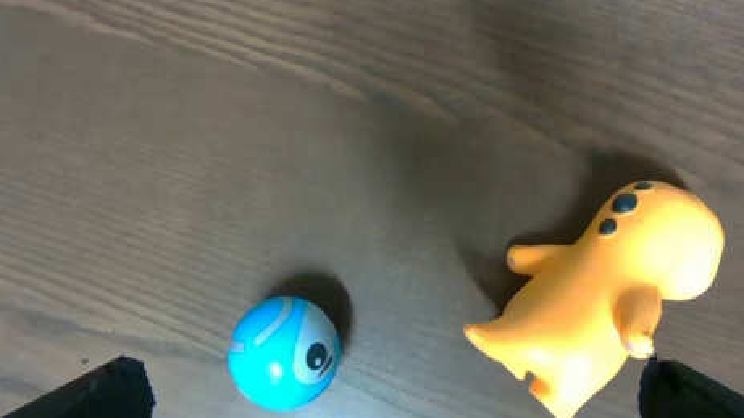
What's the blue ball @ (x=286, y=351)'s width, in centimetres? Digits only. 5.7
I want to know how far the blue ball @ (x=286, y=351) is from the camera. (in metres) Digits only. 0.261
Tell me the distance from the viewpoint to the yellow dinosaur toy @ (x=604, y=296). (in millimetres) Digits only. 257
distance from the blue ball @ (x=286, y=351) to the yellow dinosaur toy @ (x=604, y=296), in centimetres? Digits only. 15.9
